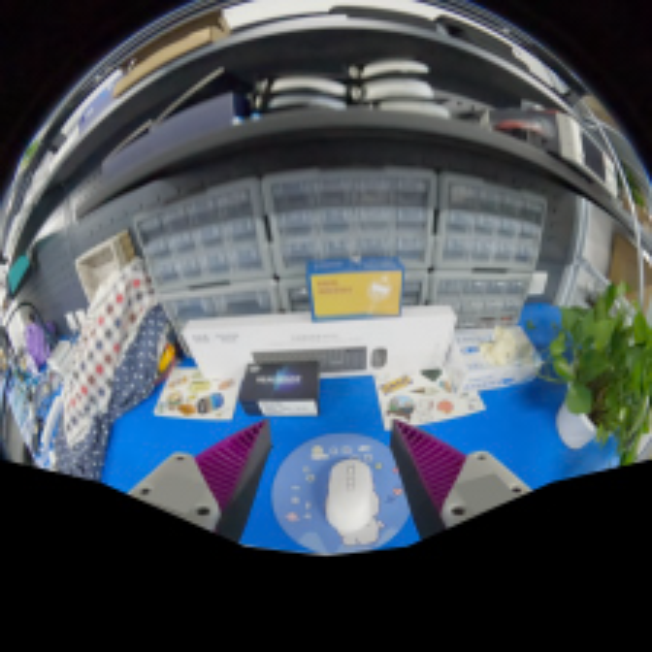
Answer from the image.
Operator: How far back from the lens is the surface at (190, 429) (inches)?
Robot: I'd say 16.7 inches.
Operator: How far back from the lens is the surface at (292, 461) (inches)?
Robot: I'd say 14.6 inches.
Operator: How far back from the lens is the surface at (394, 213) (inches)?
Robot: I'd say 14.9 inches.
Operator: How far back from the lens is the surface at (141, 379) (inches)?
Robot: I'd say 17.9 inches.
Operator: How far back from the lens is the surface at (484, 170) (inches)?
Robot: I'd say 16.9 inches.
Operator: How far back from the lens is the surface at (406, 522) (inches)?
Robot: I'd say 10.6 inches.
